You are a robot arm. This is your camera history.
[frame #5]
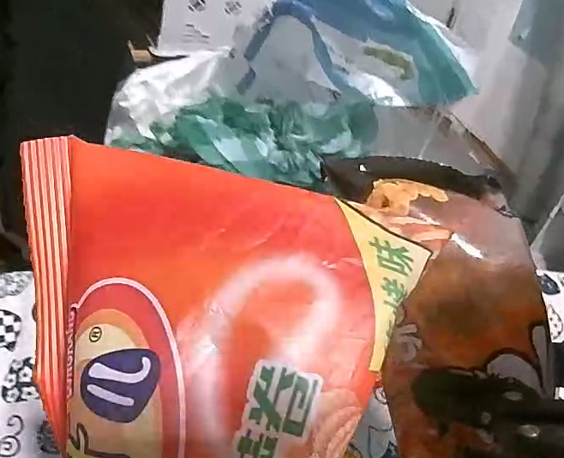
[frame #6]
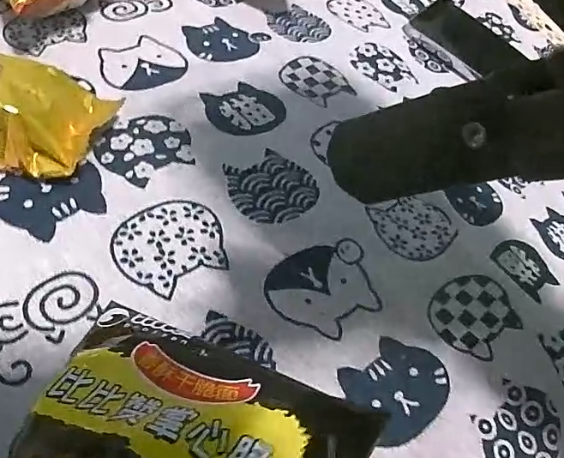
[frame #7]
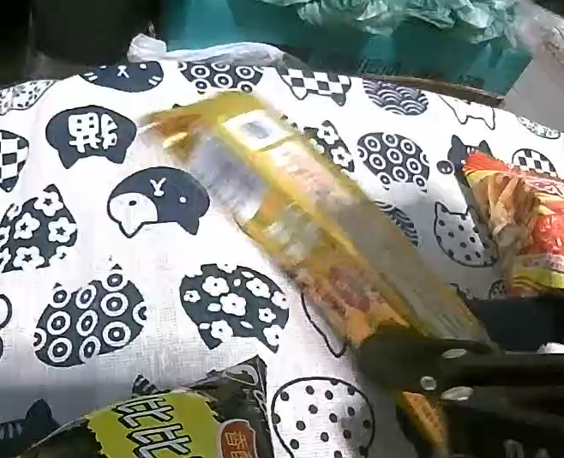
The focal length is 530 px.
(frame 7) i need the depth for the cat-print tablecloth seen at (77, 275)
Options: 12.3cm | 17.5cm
17.5cm
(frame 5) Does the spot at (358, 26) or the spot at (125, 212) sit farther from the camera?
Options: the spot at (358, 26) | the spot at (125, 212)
the spot at (358, 26)
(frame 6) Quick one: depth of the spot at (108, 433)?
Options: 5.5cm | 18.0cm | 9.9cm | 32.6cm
9.9cm
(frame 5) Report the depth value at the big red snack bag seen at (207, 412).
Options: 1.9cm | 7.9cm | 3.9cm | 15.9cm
7.9cm
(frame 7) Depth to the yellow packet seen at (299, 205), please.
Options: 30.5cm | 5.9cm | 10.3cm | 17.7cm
17.7cm
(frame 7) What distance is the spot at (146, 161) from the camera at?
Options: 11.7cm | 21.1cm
21.1cm
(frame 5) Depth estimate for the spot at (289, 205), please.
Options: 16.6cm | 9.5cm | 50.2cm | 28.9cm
9.5cm
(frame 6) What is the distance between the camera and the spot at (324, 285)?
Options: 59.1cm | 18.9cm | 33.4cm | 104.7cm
18.9cm
